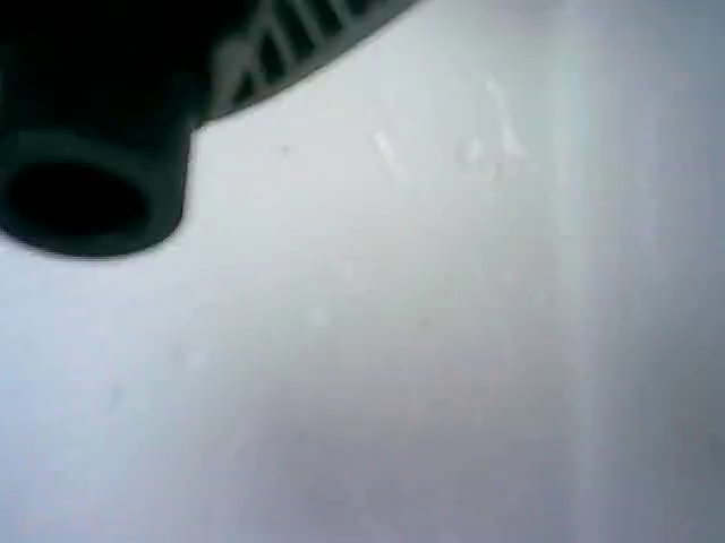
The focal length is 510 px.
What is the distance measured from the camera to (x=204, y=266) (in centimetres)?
21.7

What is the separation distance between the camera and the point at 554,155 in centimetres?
21.5

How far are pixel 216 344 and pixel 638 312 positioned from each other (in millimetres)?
183

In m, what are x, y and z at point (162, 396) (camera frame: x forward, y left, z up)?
(0.223, 0.083, -0.058)

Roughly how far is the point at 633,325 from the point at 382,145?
135 millimetres

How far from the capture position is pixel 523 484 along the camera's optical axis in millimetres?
233

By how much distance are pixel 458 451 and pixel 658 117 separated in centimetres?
16.6

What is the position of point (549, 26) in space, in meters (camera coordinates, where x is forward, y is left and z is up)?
(0.208, -0.078, 0.096)

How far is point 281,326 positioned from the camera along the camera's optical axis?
0.724 ft

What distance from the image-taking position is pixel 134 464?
0.226 meters

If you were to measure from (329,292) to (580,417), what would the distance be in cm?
12.5

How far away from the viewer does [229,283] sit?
21.8 cm

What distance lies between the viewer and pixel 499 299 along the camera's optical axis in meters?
0.222

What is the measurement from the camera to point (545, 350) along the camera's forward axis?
0.226 meters
